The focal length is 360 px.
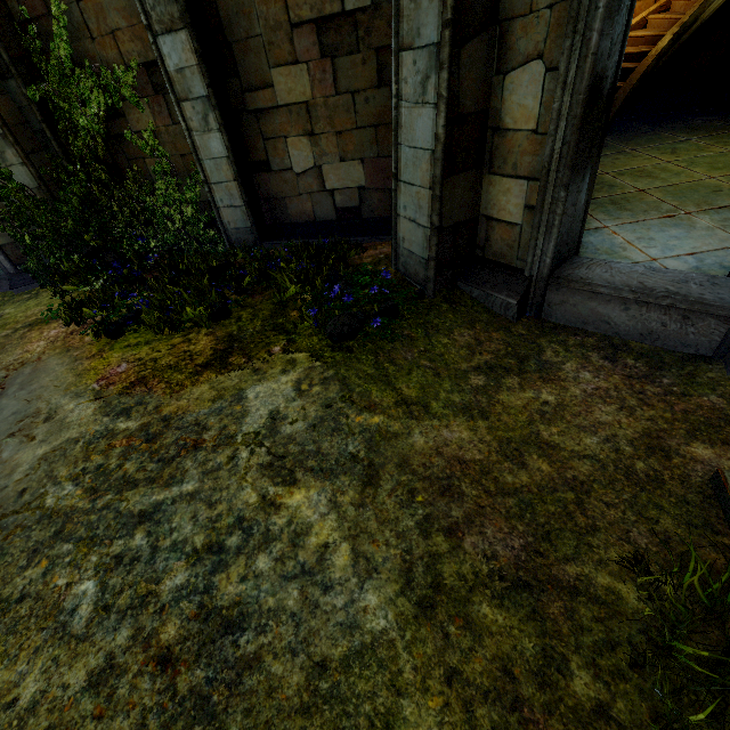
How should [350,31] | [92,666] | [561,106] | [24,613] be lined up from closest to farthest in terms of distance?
[92,666] → [24,613] → [561,106] → [350,31]

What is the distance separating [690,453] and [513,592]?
5.86 ft

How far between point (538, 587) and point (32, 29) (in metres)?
10.2

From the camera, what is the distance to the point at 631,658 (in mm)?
1933

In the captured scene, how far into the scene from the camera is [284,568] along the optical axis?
2500 millimetres

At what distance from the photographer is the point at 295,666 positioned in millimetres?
2090

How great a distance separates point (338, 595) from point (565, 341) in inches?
135

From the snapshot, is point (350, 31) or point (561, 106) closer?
point (561, 106)

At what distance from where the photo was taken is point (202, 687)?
206 centimetres

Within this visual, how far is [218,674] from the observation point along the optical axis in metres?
2.10

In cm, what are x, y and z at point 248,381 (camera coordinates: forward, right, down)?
(388, -124, 18)

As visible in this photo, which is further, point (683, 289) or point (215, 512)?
point (683, 289)

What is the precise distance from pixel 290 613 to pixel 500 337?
3346 millimetres

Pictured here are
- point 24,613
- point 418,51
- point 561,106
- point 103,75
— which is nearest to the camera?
point 24,613

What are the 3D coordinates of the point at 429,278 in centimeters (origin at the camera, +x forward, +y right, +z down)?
(450, 79, -106)

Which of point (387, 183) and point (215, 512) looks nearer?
point (215, 512)

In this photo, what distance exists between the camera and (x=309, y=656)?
6.96 ft

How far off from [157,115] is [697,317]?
8305 mm

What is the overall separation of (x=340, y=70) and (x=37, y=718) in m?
7.08

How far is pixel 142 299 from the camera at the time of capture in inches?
215

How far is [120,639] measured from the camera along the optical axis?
2.26m

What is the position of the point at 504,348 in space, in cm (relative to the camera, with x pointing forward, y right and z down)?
(404, 155, -18)

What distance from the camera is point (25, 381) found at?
462cm
